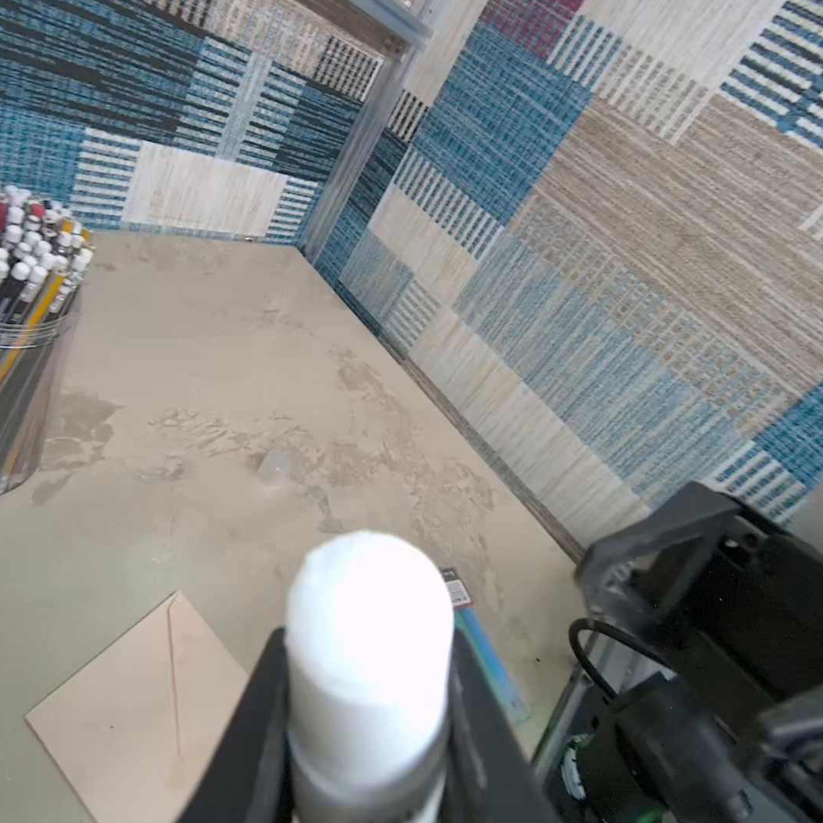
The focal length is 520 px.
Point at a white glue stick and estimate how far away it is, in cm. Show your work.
Location: (371, 625)
Opposite edges: (290, 686), (447, 686)
Apparent size = 447 − 290 = 157 px
True size ≈ 2.0 cm
Depth = focal length × true size / apparent size = 520 × 2.0 / 157 = 6.6 cm
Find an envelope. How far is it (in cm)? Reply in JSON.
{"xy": [129, 729], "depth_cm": 31.2}
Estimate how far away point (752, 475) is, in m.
0.607
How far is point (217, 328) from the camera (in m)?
0.642
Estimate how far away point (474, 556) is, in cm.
59.0
